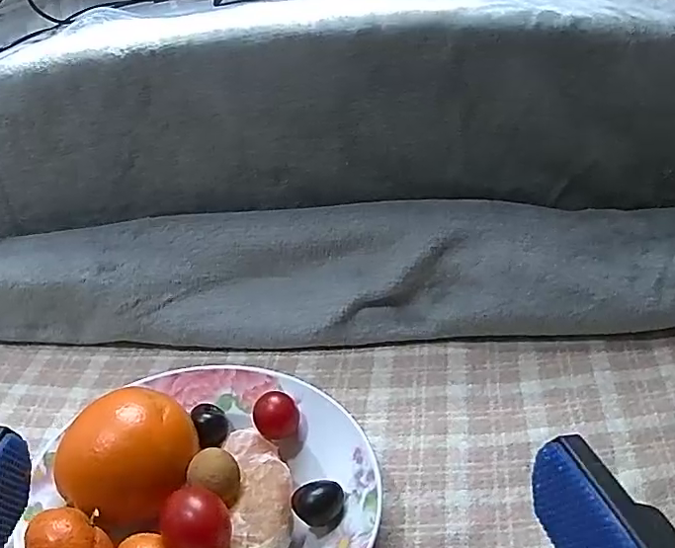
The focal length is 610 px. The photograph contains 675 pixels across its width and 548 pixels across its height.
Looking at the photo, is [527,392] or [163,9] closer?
[527,392]

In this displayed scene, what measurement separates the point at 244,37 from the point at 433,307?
207 mm

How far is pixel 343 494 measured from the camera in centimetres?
27.3

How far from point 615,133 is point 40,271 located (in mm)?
402

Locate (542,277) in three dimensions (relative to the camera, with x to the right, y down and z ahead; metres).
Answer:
(0.129, 0.003, 0.368)

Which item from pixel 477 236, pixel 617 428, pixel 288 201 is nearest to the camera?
pixel 617 428

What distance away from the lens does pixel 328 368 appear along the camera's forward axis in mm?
381

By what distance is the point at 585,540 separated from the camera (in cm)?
9.1

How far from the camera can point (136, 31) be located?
37.1 cm

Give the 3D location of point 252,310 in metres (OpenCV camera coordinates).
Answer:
(-0.055, 0.024, 0.395)

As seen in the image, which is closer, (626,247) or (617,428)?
(617,428)

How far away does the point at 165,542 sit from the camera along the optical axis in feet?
0.785

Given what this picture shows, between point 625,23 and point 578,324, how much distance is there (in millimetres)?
193

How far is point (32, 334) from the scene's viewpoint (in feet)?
1.348

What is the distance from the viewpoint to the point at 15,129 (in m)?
0.382

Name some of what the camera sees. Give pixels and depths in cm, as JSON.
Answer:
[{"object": "peeled citrus", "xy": [258, 505], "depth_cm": 26.0}]

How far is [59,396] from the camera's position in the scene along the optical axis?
0.372 m
